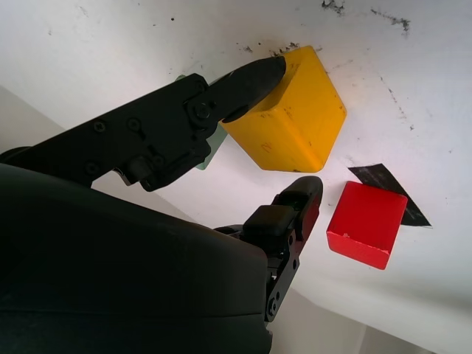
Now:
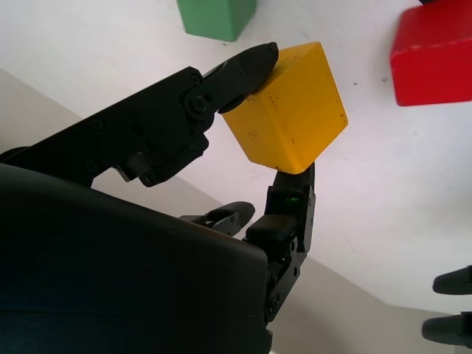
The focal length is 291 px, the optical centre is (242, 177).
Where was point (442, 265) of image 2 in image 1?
[362, 301]
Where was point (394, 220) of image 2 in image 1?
[328, 270]
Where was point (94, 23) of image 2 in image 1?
[68, 71]
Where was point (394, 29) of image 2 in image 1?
[341, 186]
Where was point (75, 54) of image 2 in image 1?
[44, 79]
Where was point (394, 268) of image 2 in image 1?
[326, 291]
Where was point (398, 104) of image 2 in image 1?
[331, 250]
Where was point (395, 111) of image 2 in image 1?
hidden
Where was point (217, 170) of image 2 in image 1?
[181, 194]
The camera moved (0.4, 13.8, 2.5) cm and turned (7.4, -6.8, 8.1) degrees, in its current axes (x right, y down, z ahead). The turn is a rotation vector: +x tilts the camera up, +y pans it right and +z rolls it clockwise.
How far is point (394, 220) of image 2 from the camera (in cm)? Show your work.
Same point in image 1: (328, 270)
Lens distortion: small
With the camera's turn undone = (328, 270) rotated by (-7.4, 6.8, -8.1) degrees = (389, 302)
Parallax in y = 302 - 220 = 82 px
Pixels from centre = 302 - 177 = 125 px
Depth = (focal length · move down - pixels from centre · move ahead) / parallax = (291 · 13.8 - 125 · 2.5) / 82 = (4015.8 - 312.5) / 82 = 3703.3 / 82 = 45.2 cm
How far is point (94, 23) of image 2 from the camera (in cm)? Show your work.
Same point in image 1: (68, 71)
Lens distortion: small
With the camera's turn undone = (68, 71) rotated by (-7.4, 6.8, -8.1) degrees = (107, 137)
Parallax in y = 137 - 23 = 114 px
Pixels from centre = 137 - 177 = -40 px
Depth = (focal length · move down - pixels from centre · move ahead) / parallax = (291 · 13.8 - (-40) · 2.5) / 114 = (4015.8 - (-100)) / 114 = 4115.8 / 114 = 36.1 cm
